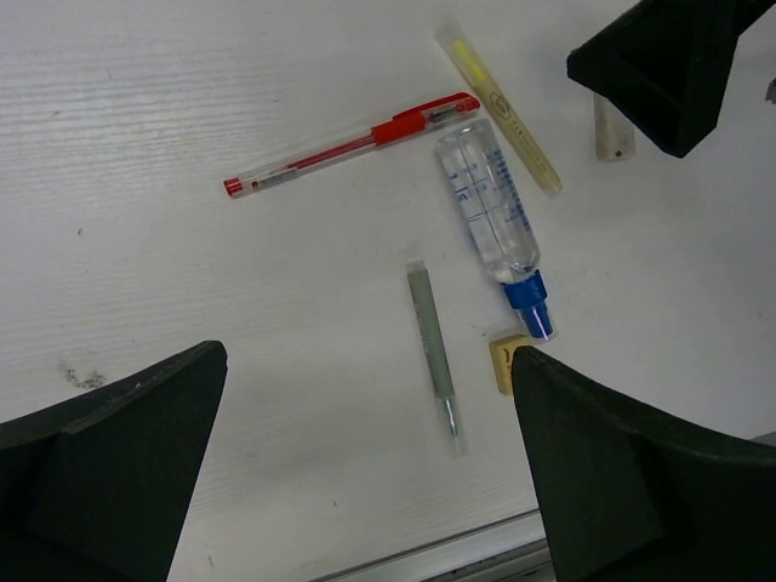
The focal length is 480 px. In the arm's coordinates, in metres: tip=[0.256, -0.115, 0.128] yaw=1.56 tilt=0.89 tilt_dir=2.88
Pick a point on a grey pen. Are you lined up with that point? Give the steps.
Grey pen: at (418, 279)
Spot straight below the gripper: (310, 323)
Error right in the image ≈ 0.060 m
Error up in the image ≈ 0.025 m
Image right, in the arm's axes = (cos(yaw), sin(yaw)) = (cos(1.56), sin(1.56)) = (0.011, 1.000)
Image up, in the arm's axes = (-sin(yaw), cos(yaw)) = (-1.000, 0.011)
Move = error right · image right + error up · image up = 0.060 · (0.011, 1.000) + 0.025 · (-1.000, 0.011) = (-0.024, 0.060) m
Target = tip + move = (0.256, -0.115) + (-0.024, 0.060) = (0.232, -0.055) m
Length of the move = √((-0.024)² + 0.060²) = 0.065 m
Lined up (within 0.02 m)? 0.065 ≥ 0.02, so no
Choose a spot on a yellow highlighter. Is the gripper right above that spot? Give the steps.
Yellow highlighter: at (451, 36)
Spot straight below the gripper: (310, 323)
Error right in the image ≈ 0.077 m
Error up in the image ≈ 0.163 m
Image right, in the arm's axes = (cos(yaw), sin(yaw)) = (cos(1.56), sin(1.56)) = (0.011, 1.000)
Image up, in the arm's axes = (-sin(yaw), cos(yaw)) = (-1.000, 0.011)
Move = error right · image right + error up · image up = 0.077 · (0.011, 1.000) + 0.163 · (-1.000, 0.011) = (-0.162, 0.079) m
Target = tip + move = (0.256, -0.115) + (-0.162, 0.079) = (0.094, -0.036) m
Length of the move = √((-0.162)² + 0.079²) = 0.180 m
Lined up (within 0.02 m)? 0.180 ≥ 0.02, so no
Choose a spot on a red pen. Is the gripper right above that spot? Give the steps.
Red pen: at (424, 118)
Spot straight below the gripper: (310, 323)
Error right in the image ≈ 0.061 m
Error up in the image ≈ 0.115 m
Image right, in the arm's axes = (cos(yaw), sin(yaw)) = (cos(1.56), sin(1.56)) = (0.011, 1.000)
Image up, in the arm's axes = (-sin(yaw), cos(yaw)) = (-1.000, 0.011)
Move = error right · image right + error up · image up = 0.061 · (0.011, 1.000) + 0.115 · (-1.000, 0.011) = (-0.114, 0.062) m
Target = tip + move = (0.256, -0.115) + (-0.114, 0.062) = (0.142, -0.053) m
Length of the move = √((-0.114)² + 0.062²) = 0.130 m
Lined up (within 0.02 m)? 0.130 ≥ 0.02, so no
